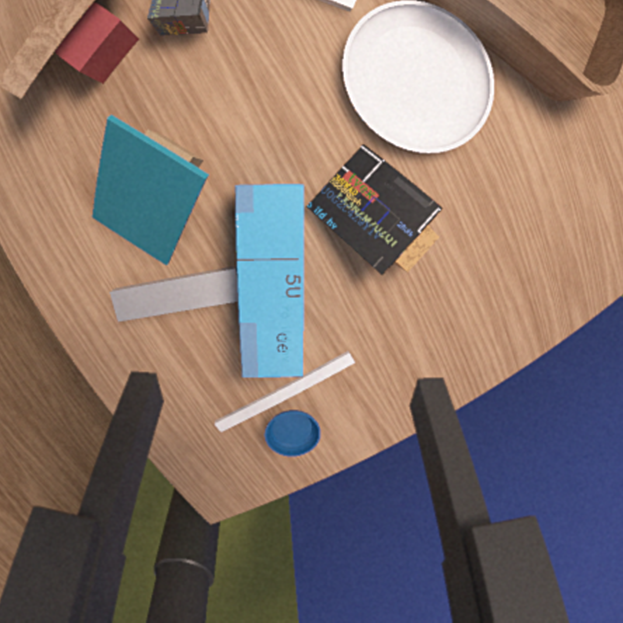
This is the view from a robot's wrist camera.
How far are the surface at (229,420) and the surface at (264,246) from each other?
206 mm
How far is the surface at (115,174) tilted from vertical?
49°
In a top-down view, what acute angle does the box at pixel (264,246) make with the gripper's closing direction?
89°
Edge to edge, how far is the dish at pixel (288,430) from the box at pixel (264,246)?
61 mm
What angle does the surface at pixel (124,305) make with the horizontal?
0°
